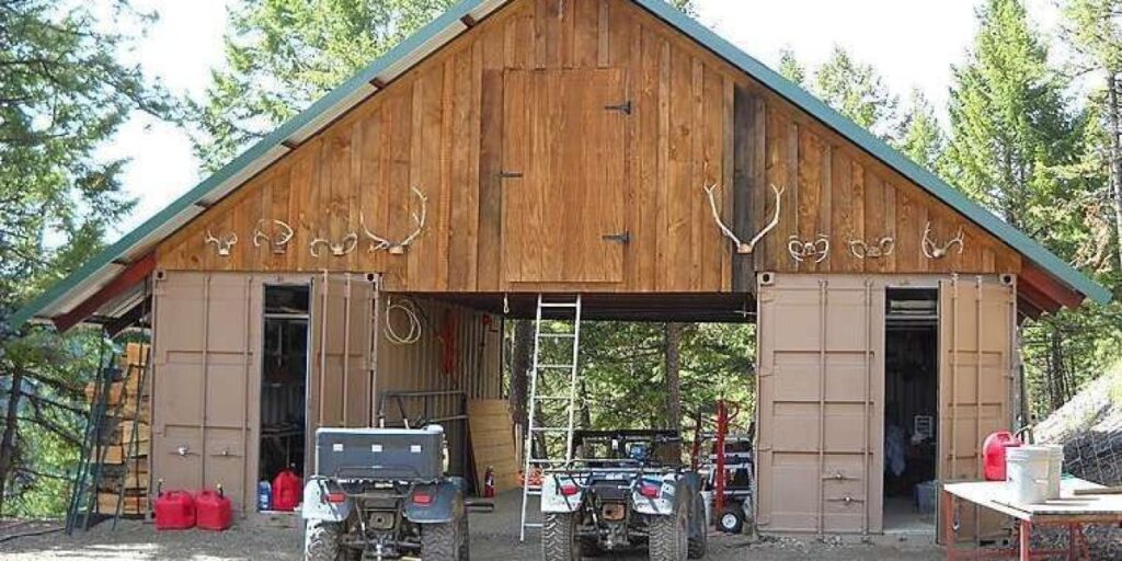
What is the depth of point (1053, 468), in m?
9.703
